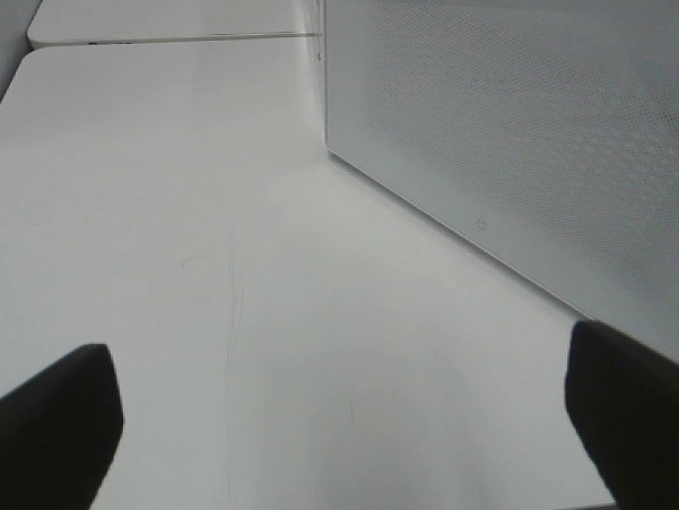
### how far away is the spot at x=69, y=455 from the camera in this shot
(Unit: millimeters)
About 103 mm from the camera.

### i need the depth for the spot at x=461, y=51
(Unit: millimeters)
Close to 363 mm.

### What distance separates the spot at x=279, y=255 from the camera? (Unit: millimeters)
Approximately 473 mm.

